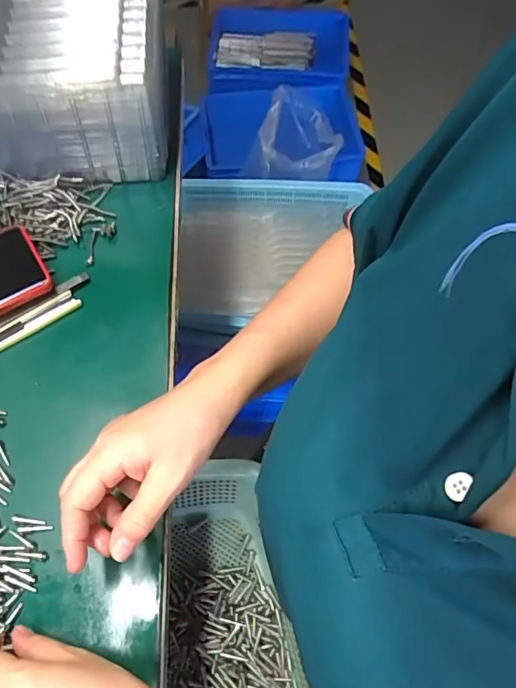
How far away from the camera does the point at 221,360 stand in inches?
12.82

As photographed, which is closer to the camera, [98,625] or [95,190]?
[98,625]

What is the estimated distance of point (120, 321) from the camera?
0.425 metres

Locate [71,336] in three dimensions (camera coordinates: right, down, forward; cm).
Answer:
(-16.3, -0.3, 41.0)

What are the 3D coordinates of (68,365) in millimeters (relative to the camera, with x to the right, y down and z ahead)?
(-160, 21, 393)

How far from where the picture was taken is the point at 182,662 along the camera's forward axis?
0.390 meters

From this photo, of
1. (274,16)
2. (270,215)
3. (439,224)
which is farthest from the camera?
(274,16)

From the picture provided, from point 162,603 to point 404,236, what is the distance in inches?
10.53

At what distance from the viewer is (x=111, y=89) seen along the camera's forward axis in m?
0.432

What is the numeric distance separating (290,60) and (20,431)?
1600 millimetres

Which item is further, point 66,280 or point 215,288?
point 215,288

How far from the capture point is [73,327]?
1.365ft

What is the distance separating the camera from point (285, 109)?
1170 millimetres

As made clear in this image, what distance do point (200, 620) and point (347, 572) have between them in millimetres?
263

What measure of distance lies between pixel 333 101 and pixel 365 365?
1387mm

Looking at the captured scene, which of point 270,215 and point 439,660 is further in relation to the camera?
point 270,215

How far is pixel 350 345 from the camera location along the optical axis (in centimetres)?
25.2

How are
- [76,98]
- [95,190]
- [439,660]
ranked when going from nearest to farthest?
[439,660] → [76,98] → [95,190]

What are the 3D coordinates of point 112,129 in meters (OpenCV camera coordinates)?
(-0.133, -0.182, 0.457)

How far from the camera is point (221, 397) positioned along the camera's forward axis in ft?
1.005

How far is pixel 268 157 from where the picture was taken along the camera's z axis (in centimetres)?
110.3

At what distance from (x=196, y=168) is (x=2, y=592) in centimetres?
111.7
